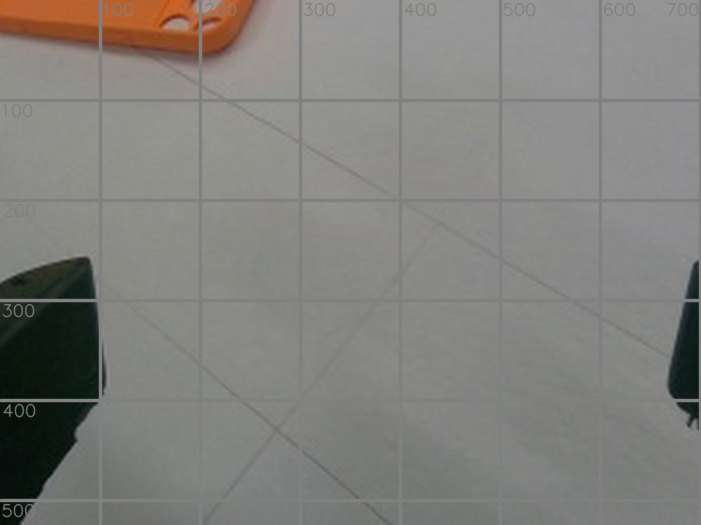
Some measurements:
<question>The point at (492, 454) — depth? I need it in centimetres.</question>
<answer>approximately 17.9 centimetres</answer>
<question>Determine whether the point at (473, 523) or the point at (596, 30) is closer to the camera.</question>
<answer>the point at (473, 523)</answer>
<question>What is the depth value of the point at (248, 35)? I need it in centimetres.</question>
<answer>approximately 26.3 centimetres</answer>
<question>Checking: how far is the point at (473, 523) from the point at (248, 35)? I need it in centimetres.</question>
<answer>approximately 22.0 centimetres</answer>
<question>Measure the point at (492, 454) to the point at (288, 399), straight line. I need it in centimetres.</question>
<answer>approximately 6.7 centimetres</answer>
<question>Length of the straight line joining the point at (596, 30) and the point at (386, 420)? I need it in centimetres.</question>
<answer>approximately 18.4 centimetres</answer>
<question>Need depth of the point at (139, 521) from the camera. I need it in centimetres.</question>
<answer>approximately 18.2 centimetres</answer>
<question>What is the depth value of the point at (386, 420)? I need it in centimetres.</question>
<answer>approximately 18.7 centimetres</answer>
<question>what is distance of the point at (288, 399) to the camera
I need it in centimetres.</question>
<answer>approximately 19.3 centimetres</answer>
